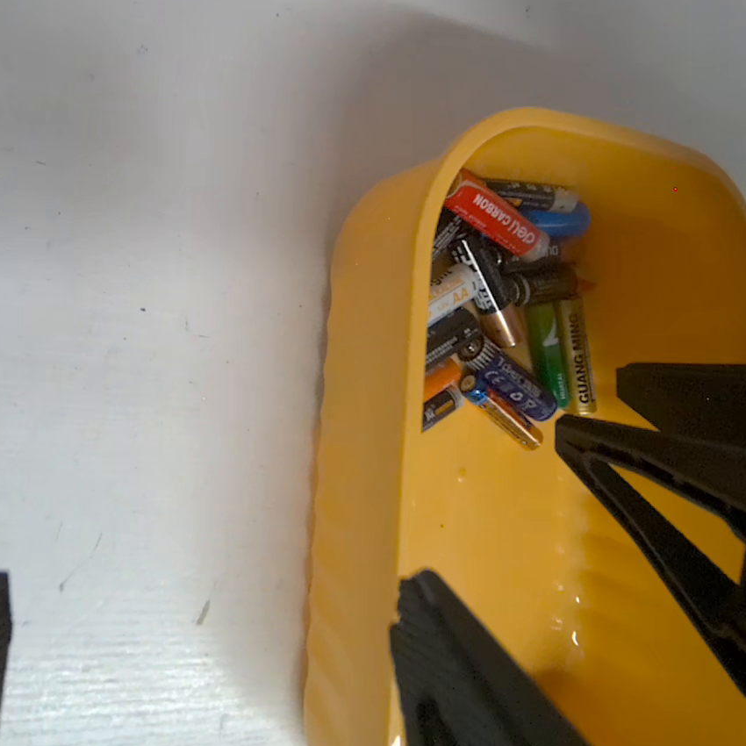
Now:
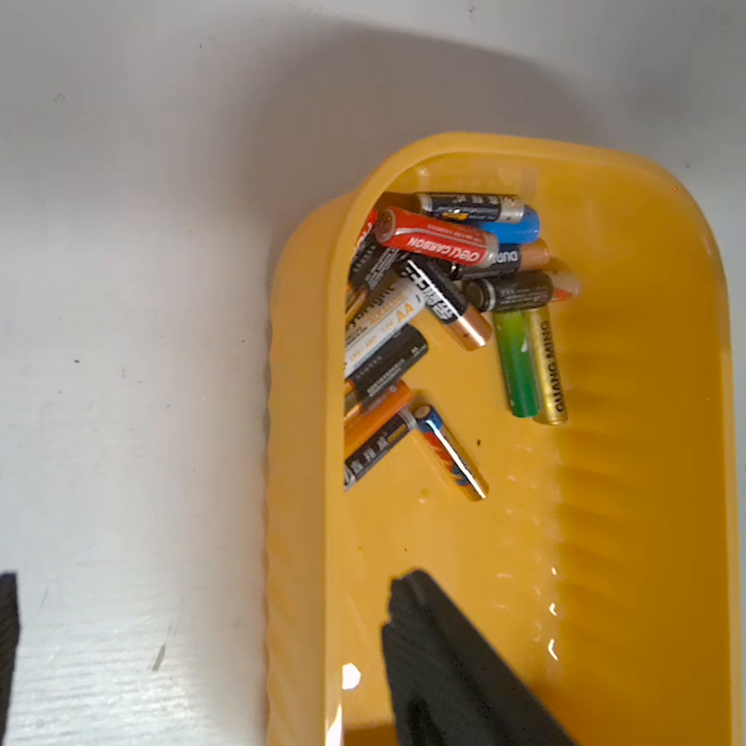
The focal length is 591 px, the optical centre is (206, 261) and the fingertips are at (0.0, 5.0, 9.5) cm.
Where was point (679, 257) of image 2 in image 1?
[722, 253]
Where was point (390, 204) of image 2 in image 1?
[463, 176]
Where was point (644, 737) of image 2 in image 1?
[668, 729]
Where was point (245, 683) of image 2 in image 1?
[283, 644]
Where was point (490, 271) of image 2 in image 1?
[531, 265]
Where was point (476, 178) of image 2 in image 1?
[531, 168]
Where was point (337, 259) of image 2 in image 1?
[430, 214]
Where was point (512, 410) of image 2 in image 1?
[543, 398]
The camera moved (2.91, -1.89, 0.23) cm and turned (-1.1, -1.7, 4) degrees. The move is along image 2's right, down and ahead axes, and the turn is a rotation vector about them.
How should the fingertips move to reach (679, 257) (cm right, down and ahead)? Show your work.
Same point in image 1: (722, 253)
Lens distortion: small
Without the rotation = (722, 253) rotated by (1.1, 1.7, -4) degrees = (752, 204)
Parallax in x = 752 - 679 = 73 px
Pixels from centre = 752 - 206 = 546 px
Depth = (focal length * move right - pixels from centre * move ahead) / parallax = (591 * 2.91 - 546 * 0.23) / 73 = (1719.81 - 125.58) / 73 = 1594.23 / 73 = 21.8 cm
Right of the camera = (x - centre x) * depth / focal length = (679 - 206) * 21.8 / 591 = 17.4 cm
Down from the camera = (y - centre y) * depth / focal length = (257 - 261) * 21.8 / 591 = -0.1 cm
From the fingertips = (right, down, depth) - fingertips = (17.4, -0.1, 21.8) - (0.0, 5.0, 9.5) = (17.4, -5.1, 12.3) cm
Between the fingers? no
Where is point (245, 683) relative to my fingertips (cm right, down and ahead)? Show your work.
Same point in image 1: (283, 644)
Lens distortion: small
Without the rotation = (283, 644) rotated by (1.1, 1.7, -4) degrees = (326, 623)
Parallax in x = 326 - 245 = 81 px
Pixels from centre = 326 - 206 = 120 px
Depth = (focal length * move right - pixels from centre * move ahead) / parallax = (591 * 2.91 - 120 * 0.23) / 81 = (1719.81 - 27.6) / 81 = 1692.21 / 81 = 20.9 cm
Right of the camera ≈ 1.4 cm
Down from the camera ≈ 14.0 cm
From the fingertips = (right, down, depth) - fingertips = (1.4, 14.0, 20.9) - (0.0, 5.0, 9.5) = (1.4, 9.0, 11.4) cm
Between the fingers? no
